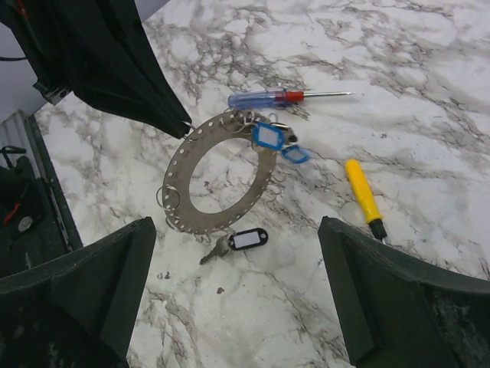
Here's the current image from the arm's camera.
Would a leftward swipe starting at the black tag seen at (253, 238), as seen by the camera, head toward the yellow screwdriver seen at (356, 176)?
no
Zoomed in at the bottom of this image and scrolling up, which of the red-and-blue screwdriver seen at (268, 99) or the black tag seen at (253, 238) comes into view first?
the black tag
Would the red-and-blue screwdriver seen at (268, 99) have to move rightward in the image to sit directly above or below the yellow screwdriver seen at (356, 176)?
yes
